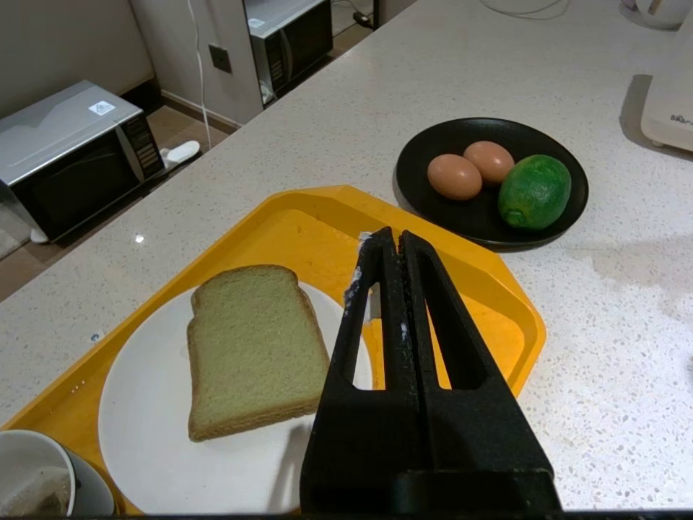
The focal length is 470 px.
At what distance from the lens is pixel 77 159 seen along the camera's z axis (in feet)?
5.181

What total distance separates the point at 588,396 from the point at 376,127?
1.297 feet

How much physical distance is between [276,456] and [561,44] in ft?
2.411

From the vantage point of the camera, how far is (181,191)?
0.533 meters

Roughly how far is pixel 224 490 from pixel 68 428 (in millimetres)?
141

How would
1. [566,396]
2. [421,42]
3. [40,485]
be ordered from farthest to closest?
[421,42] → [566,396] → [40,485]

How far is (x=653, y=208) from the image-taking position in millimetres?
501

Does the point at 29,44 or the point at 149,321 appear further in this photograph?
the point at 29,44

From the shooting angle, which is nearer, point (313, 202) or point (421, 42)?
point (313, 202)

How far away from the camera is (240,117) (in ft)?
6.462

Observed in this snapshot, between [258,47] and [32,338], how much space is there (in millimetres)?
1916

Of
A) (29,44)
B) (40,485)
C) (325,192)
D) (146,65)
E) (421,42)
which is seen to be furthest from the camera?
(146,65)

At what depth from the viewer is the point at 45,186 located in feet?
5.014

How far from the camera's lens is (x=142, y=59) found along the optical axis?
204.7 centimetres

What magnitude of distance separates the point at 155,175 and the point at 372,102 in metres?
1.465

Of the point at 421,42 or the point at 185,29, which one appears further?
the point at 185,29

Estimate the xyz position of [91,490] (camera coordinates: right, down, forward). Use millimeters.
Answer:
(-146, 132, 268)

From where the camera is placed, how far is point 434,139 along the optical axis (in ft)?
1.854

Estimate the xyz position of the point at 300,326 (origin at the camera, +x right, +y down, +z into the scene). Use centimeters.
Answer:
(-3.6, 5.4, 38.1)

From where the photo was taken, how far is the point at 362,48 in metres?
0.744

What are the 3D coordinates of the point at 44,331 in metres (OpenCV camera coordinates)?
(-0.271, 0.064, 0.424)

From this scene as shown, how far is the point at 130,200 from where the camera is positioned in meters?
1.831

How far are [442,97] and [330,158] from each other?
0.200 metres
